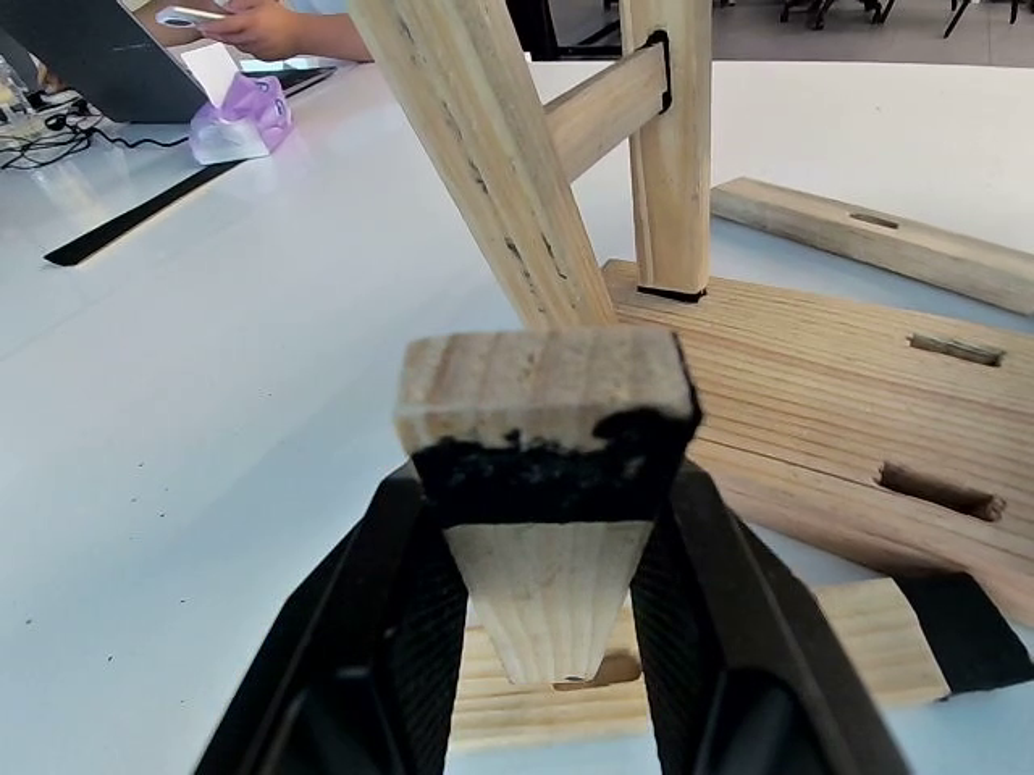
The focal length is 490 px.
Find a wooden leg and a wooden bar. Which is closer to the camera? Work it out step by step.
Wooden leg: at (672, 144), depth ≈ 23.1 cm
Wooden bar: at (605, 108), depth ≈ 18.8 cm
Compare the depths: 18.8 < 23.1
Closer: wooden bar
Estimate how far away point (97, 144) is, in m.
0.787
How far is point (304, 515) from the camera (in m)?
0.235
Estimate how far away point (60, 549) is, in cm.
24.1
